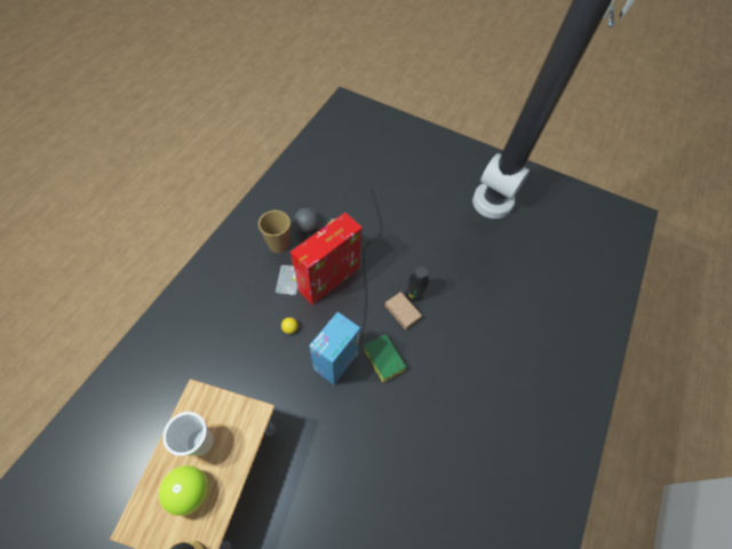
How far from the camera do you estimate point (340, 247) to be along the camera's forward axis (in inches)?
40.98

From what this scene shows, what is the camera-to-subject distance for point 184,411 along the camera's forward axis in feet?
2.87

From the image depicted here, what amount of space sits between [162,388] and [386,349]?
53.3cm

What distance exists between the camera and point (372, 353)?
42.14 inches

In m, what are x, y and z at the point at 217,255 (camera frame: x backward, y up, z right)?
(-1.219, 0.052, -0.409)

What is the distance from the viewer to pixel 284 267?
1210 millimetres

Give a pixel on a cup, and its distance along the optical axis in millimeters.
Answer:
(188,435), 840 millimeters

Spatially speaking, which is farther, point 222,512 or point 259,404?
point 259,404

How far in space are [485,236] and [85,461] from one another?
3.736ft

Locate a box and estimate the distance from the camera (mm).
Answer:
[327, 257], 1029 mm

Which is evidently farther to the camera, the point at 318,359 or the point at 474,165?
the point at 474,165

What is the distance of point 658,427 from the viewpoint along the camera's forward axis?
1839 millimetres

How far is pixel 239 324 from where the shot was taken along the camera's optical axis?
112.2 centimetres

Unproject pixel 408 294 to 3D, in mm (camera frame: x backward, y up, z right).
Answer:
(-1162, -53, 113)

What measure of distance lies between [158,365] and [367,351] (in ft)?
1.66

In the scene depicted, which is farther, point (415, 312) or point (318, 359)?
point (415, 312)

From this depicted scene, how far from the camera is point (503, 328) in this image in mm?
1150

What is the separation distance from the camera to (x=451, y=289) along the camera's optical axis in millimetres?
1200

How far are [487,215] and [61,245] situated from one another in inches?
79.17
